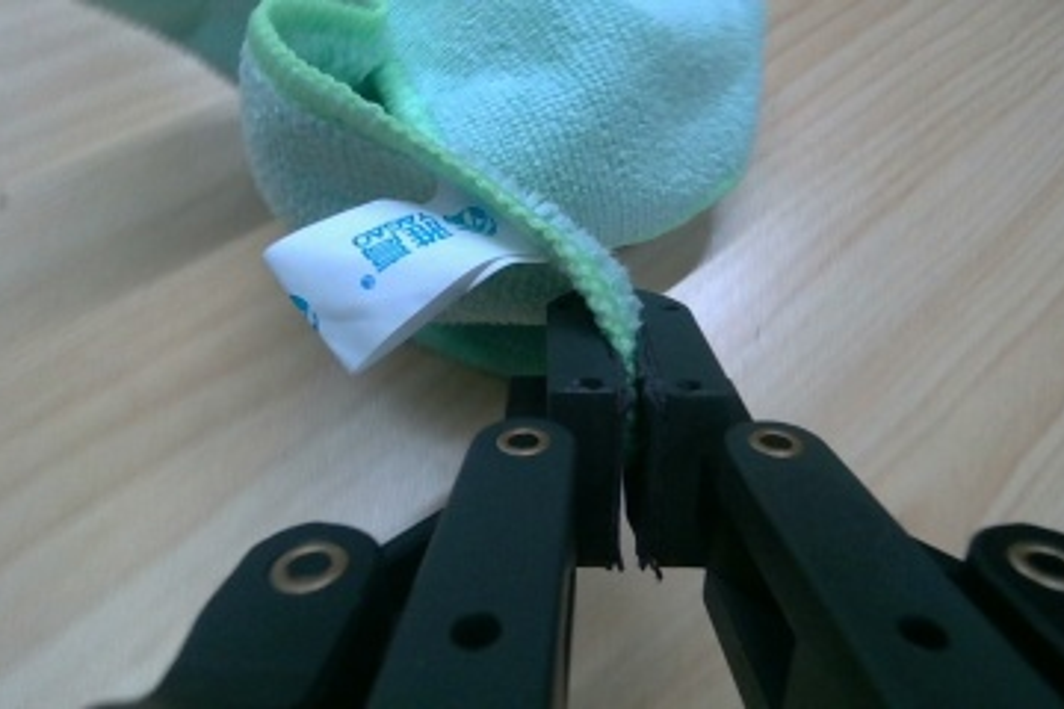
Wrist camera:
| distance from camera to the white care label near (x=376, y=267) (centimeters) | 9.9 |
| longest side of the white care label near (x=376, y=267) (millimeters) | 33 |
